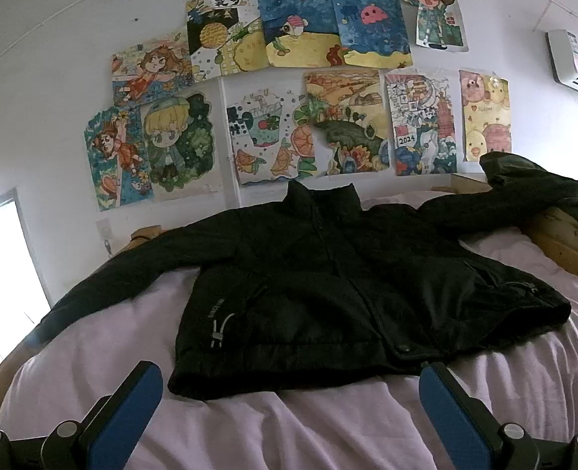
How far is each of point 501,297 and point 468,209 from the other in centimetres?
39.1

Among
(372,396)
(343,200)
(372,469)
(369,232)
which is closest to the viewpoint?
(372,469)

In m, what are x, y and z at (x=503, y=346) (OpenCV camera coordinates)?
(0.246, 0.118, 0.268)

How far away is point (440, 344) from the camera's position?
269 millimetres

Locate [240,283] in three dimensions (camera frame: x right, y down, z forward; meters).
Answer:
(-0.074, 0.071, 0.448)

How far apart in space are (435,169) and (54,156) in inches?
57.98

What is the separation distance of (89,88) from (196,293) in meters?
1.00

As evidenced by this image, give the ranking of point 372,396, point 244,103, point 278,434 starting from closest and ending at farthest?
point 278,434 → point 372,396 → point 244,103

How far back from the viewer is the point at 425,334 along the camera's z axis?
0.949 ft

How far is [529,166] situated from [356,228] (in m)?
0.62

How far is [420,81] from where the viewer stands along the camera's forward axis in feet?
3.02

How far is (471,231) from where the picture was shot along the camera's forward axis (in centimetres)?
61.1

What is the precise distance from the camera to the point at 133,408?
0.250 feet

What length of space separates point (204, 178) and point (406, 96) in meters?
0.76

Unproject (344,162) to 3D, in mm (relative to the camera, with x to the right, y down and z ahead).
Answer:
(188, -249, 1002)

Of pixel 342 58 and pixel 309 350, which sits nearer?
pixel 309 350

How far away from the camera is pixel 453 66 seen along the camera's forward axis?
901 mm

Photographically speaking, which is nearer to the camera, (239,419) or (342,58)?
(239,419)

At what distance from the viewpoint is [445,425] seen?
74 millimetres

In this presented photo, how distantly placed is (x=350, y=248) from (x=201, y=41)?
831 millimetres

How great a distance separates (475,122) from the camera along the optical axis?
0.96m

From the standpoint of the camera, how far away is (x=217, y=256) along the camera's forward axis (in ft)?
1.90

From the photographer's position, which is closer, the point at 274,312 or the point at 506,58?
the point at 274,312
